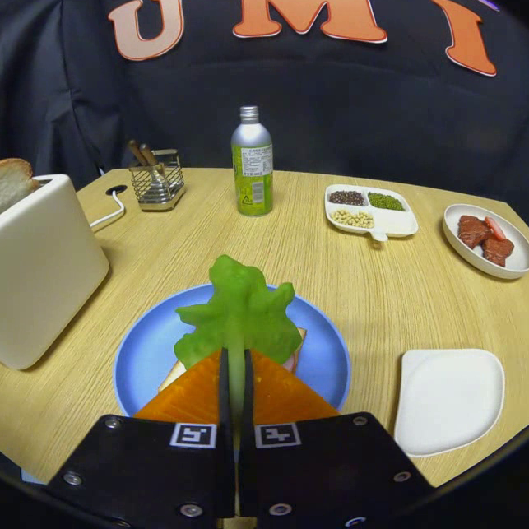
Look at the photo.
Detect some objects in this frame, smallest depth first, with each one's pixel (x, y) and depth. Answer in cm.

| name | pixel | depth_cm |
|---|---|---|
| blue plate | [145, 357] | 22.0 |
| green bottle | [251, 141] | 37.7 |
| white divided tray | [387, 223] | 39.2 |
| metal wire basket | [159, 187] | 47.8 |

